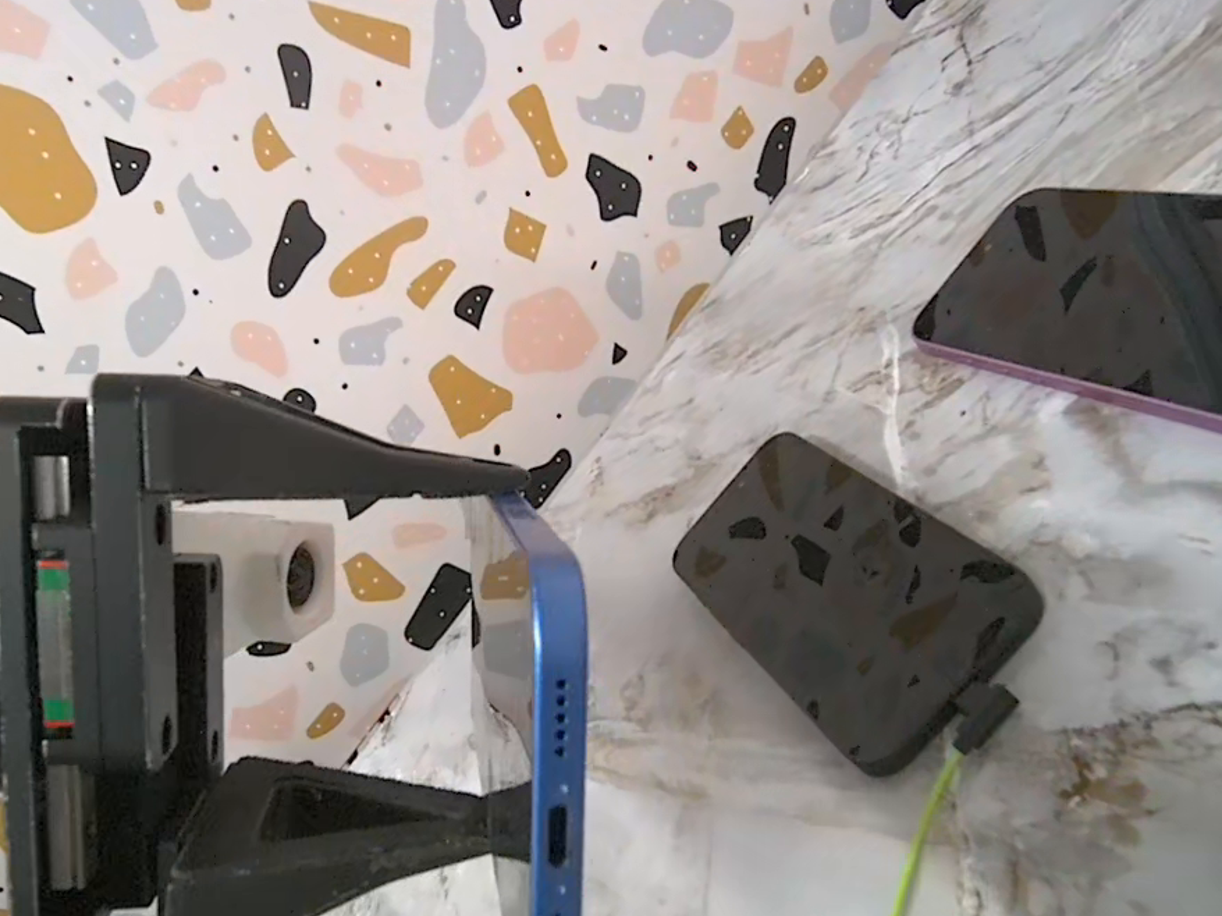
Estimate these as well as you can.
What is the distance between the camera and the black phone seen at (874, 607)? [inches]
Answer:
It's roughly 11.8 in from the lens.
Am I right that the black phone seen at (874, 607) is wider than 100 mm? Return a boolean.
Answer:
false
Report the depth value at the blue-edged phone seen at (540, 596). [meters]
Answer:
Depth: 0.126 m.
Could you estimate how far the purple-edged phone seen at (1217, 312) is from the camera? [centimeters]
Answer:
Maybe 27.0 cm.
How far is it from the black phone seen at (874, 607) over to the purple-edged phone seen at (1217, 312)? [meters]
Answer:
It comes to 0.123 m.
